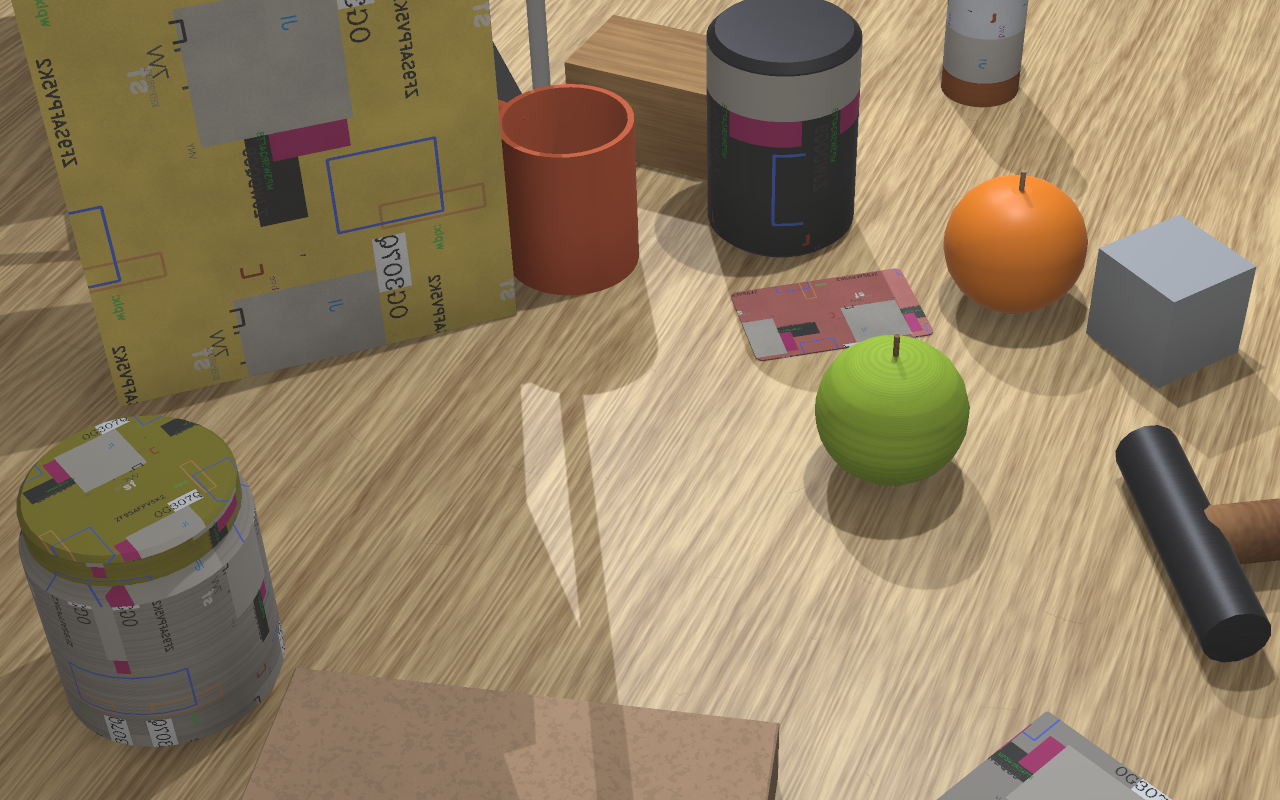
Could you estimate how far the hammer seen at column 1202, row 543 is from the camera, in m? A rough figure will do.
Depth: 0.75 m.
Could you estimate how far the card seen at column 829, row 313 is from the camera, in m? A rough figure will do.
Depth: 0.91 m.
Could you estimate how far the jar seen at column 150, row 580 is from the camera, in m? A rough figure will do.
Depth: 0.66 m.
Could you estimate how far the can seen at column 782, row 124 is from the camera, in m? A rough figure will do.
Depth: 0.89 m.
